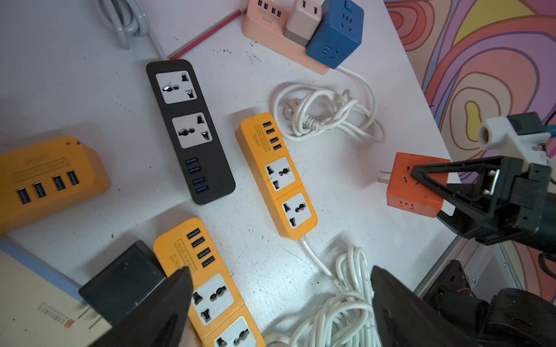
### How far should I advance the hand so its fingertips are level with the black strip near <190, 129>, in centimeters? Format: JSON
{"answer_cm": 15.4}

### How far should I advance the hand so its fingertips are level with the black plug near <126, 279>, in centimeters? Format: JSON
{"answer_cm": 5.4}

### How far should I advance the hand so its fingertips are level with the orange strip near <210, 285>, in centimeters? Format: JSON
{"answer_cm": 6.5}

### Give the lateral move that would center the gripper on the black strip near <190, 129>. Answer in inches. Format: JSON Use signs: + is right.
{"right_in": -4.0}

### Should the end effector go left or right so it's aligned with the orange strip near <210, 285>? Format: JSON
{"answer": "left"}

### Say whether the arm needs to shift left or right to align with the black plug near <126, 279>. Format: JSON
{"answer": "left"}

